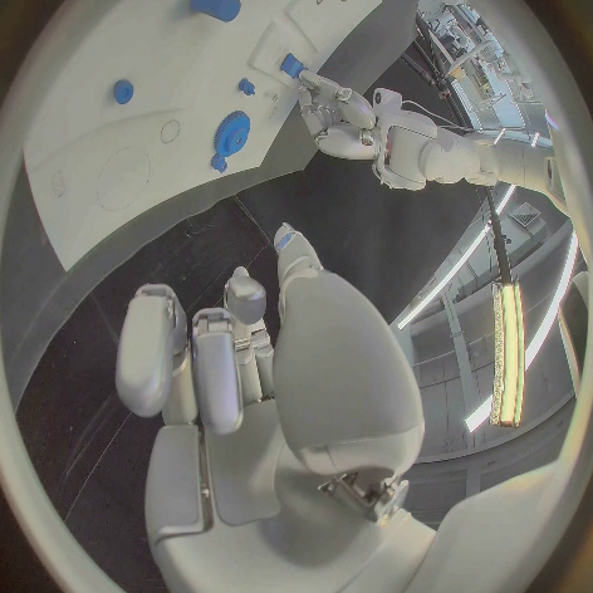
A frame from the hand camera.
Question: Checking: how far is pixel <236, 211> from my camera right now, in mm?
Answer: About 839 mm

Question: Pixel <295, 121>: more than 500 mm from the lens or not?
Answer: No

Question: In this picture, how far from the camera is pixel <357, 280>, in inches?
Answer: About 43.9 in

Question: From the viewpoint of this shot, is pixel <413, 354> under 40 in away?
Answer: No

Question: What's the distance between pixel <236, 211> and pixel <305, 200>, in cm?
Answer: About 41.1 cm

